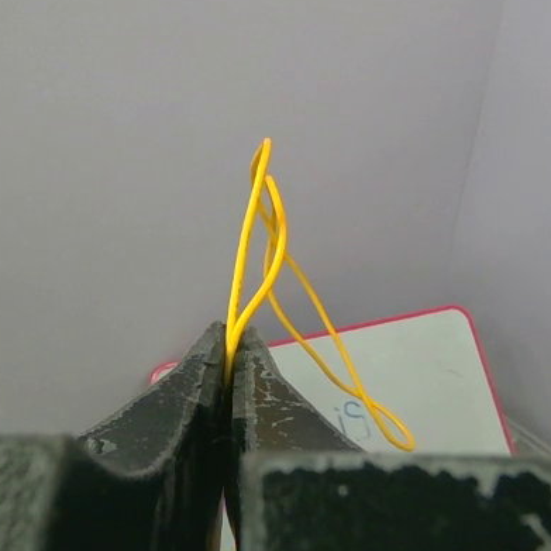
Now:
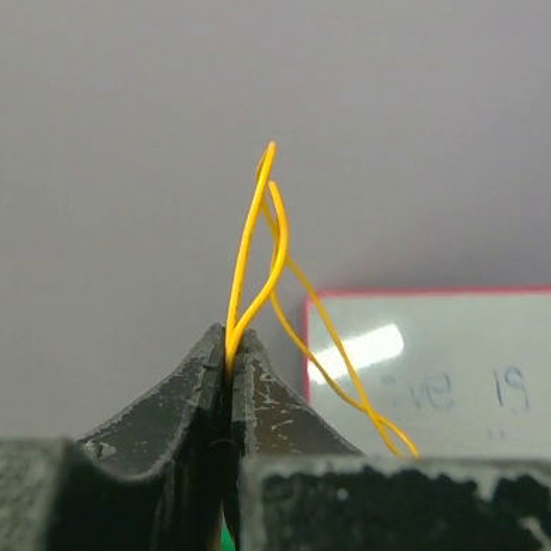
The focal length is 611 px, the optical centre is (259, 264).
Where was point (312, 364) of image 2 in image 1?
hidden
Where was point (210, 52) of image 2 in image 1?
[15, 155]
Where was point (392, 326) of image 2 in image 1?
hidden
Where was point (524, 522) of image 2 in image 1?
on the gripper
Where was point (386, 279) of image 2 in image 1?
hidden
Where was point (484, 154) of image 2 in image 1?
[290, 214]
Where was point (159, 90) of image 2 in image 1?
out of view
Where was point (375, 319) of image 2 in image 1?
hidden
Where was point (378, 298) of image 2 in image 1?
hidden
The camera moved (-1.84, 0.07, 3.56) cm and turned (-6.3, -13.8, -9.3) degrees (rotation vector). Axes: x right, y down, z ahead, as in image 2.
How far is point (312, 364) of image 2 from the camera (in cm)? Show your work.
Same point in image 1: hidden, so can't triangulate
Depth by eye ≈ 69.4 cm
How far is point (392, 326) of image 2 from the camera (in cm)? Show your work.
Same point in image 1: hidden, so can't triangulate
Depth by eye ≈ 69.5 cm
